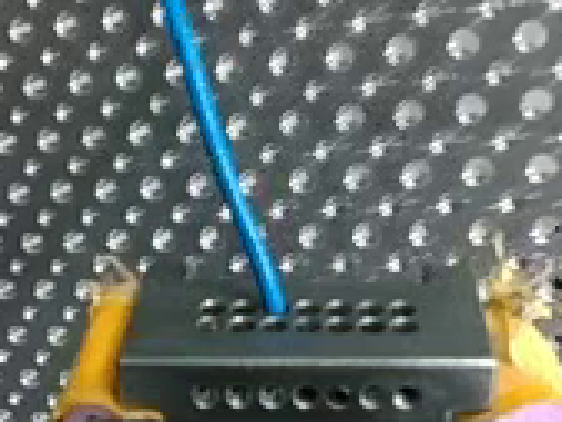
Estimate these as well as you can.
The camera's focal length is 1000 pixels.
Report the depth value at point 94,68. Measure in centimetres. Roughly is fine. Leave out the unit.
36
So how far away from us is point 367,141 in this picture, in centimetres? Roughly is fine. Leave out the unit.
32
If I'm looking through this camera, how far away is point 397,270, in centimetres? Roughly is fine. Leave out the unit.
33
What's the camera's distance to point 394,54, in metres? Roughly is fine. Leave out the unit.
0.31
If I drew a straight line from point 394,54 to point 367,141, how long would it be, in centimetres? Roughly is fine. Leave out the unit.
3
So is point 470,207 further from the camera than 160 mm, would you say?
Yes
